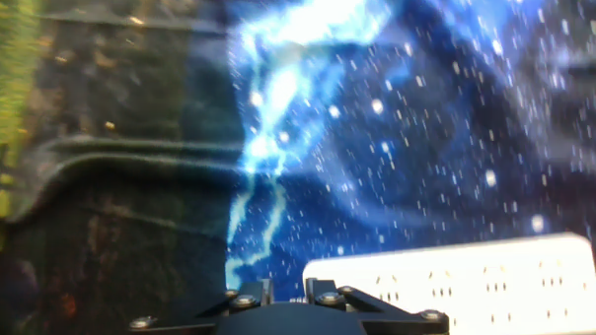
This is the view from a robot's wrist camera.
Question: Distance of pixel (79,70) from the lens in inches?
Answer: 17.4

Question: Distance of the strip near (450,286) from the lens in inches?
Answer: 14.2

Question: Distance of pixel (353,112) from the lens in inches?
Answer: 15.8

Question: Distance of pixel (428,246) from the lens in inches?
Answer: 15.3

Question: Distance of pixel (201,262) from the lens in inches?
Answer: 16.5

Question: Distance of pixel (420,97) from the lens in inches?
Answer: 15.5

